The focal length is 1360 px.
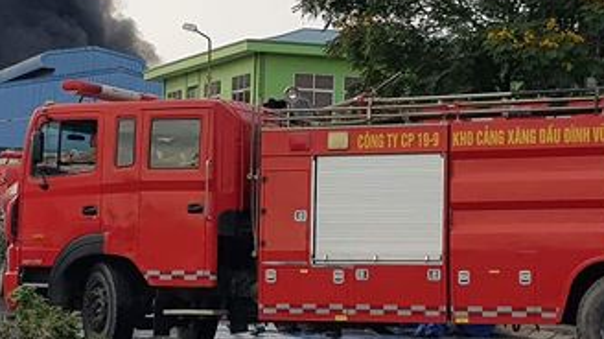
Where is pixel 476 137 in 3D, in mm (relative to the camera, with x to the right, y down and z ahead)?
(1649, -305, 12870)

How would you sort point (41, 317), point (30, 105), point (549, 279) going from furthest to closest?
point (30, 105), point (549, 279), point (41, 317)

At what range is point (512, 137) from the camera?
41.6 ft

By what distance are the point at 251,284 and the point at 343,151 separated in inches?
69.6

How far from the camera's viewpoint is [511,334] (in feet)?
61.3

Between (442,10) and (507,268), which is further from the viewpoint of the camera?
(442,10)

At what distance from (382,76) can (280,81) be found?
27.6 metres

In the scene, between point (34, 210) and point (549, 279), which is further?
point (34, 210)

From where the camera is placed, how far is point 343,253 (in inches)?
524

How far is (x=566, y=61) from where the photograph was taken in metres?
17.6

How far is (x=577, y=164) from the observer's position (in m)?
12.4

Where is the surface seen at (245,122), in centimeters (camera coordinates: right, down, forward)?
(-59, -49, 1431)

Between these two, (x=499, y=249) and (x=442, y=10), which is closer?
(x=499, y=249)

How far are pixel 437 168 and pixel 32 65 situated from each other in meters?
53.4

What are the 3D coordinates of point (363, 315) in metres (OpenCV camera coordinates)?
(0.60, 1.41, 13.13)

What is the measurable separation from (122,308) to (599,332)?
16.5 feet

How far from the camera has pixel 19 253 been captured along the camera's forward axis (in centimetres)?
1502

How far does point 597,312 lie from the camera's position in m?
12.2

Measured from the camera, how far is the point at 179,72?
170ft

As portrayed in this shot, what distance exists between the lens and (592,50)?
1822cm

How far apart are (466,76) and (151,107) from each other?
5.95 m

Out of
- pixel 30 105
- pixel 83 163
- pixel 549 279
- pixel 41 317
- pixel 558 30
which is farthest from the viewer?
pixel 30 105

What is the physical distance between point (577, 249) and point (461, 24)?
24.1 ft
